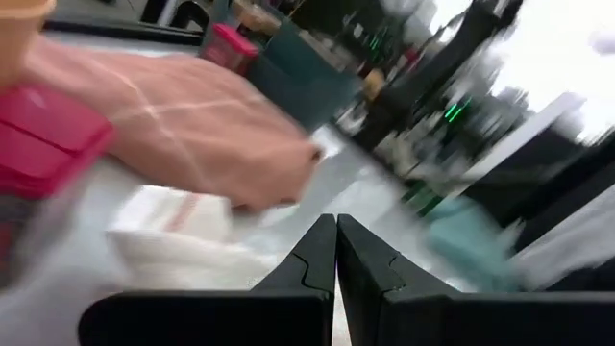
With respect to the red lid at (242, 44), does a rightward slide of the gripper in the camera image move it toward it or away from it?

away from it

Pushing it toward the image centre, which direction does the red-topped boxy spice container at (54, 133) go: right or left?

right

